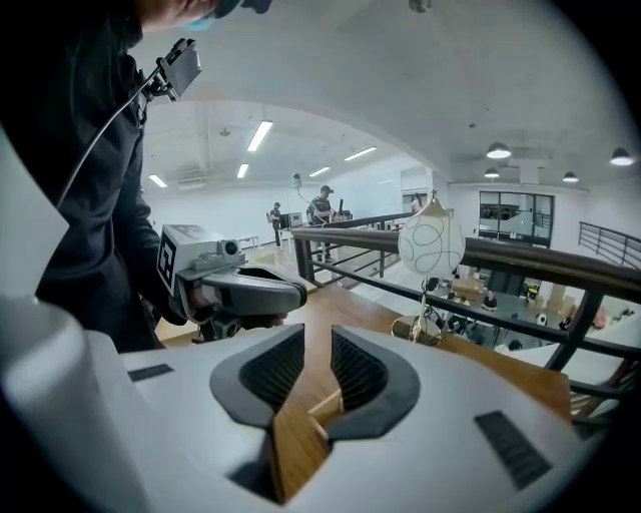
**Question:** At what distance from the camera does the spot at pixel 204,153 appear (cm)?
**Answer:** It's roughly 345.5 cm from the lens.

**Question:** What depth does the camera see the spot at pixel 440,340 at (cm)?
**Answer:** 32.7 cm or so.

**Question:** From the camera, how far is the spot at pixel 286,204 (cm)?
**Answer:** It's about 639.5 cm away.

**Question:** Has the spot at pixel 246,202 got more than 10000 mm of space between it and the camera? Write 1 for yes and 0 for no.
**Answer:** 0

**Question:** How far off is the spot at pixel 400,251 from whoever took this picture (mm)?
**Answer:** The depth is 293 mm.

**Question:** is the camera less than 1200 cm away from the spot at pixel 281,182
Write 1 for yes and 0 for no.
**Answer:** 1

